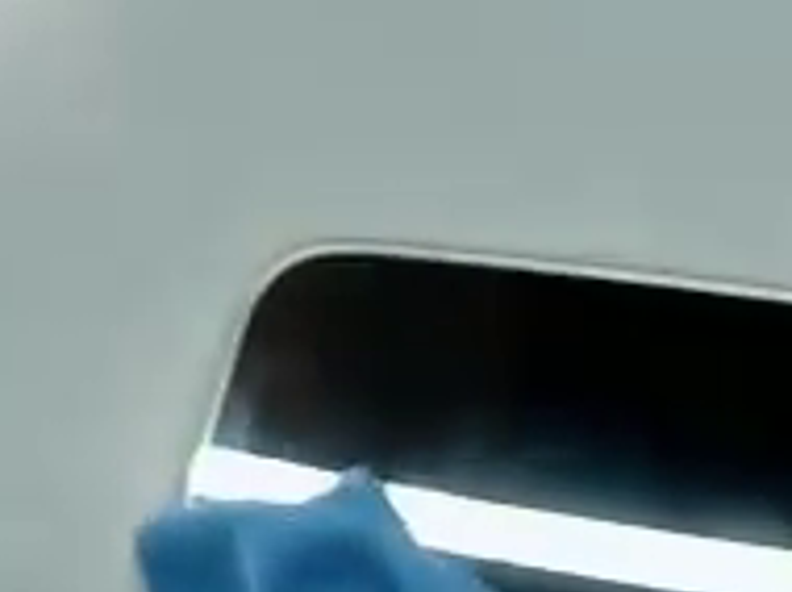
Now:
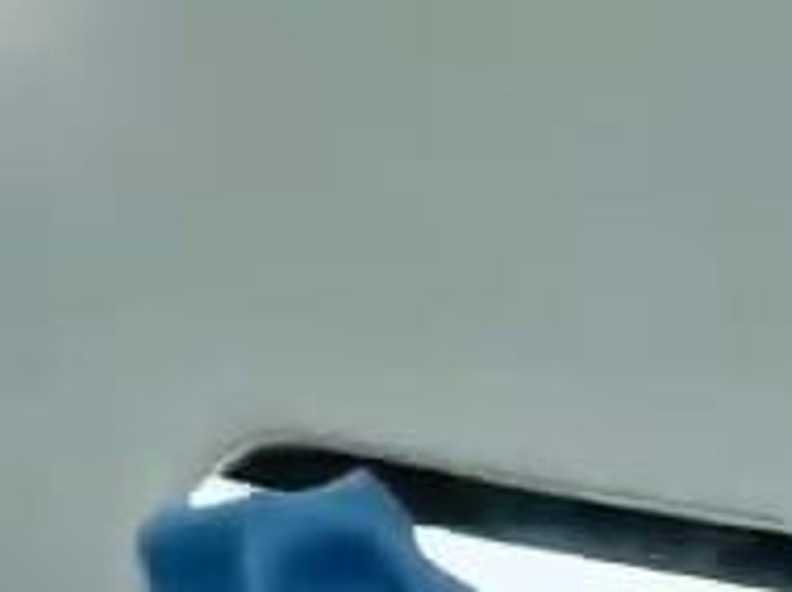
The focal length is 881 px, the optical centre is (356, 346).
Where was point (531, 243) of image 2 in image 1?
[546, 118]
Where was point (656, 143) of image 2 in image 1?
[660, 29]
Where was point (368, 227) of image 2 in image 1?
[391, 112]
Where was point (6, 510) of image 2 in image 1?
[41, 397]
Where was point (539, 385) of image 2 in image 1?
[561, 243]
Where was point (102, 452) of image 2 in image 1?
[137, 333]
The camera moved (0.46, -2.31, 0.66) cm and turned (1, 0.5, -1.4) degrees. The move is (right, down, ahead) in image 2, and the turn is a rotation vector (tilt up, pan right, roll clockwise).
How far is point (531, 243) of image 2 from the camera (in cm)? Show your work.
Same point in image 1: (546, 118)
Lens distortion: too large to triangulate
Depth by eye ~ 17.1 cm
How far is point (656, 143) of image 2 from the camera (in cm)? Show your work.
Same point in image 1: (660, 29)
Lens distortion: too large to triangulate
Depth by eye ~ 17.2 cm
